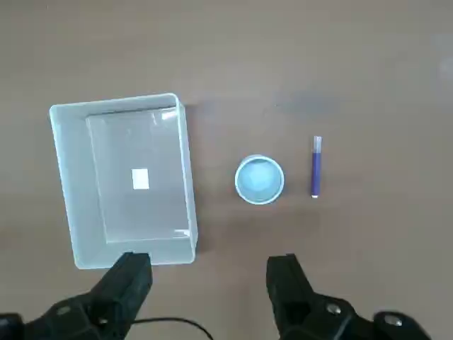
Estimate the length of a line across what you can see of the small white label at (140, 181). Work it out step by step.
Physical size ≈ 4.6 cm
Edge pixels: (139, 169), (141, 189)
Size in pixels = √((141 − 139)² + (189 − 169)²) = 20 px
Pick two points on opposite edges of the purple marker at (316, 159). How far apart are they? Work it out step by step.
Physical size ≈ 13.3 cm
Edge pixels: (315, 198), (317, 136)
Size in pixels = √((317 − 315)² + (198 − 136)²) = 62 px
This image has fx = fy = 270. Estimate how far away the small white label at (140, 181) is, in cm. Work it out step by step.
Distance from the camera = focal length × physical size / size in pixels = 270 × 4.6 / 20 = 62.1 cm
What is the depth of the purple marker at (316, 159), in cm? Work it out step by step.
Distance from the camera = focal length × physical size / size in pixels = 270 × 13.3 / 62 = 57.9 cm
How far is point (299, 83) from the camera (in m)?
0.569
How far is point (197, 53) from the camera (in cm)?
57.0
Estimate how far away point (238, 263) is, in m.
0.630
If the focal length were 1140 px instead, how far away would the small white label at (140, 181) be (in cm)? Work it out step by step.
Distance from the camera = focal length × physical size / size in pixels = 1140 × 4.6 / 20 = 262.2 cm
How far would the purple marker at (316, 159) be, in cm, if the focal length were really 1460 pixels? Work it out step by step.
Distance from the camera = focal length × physical size / size in pixels = 1460 × 13.3 / 62 = 313.2 cm
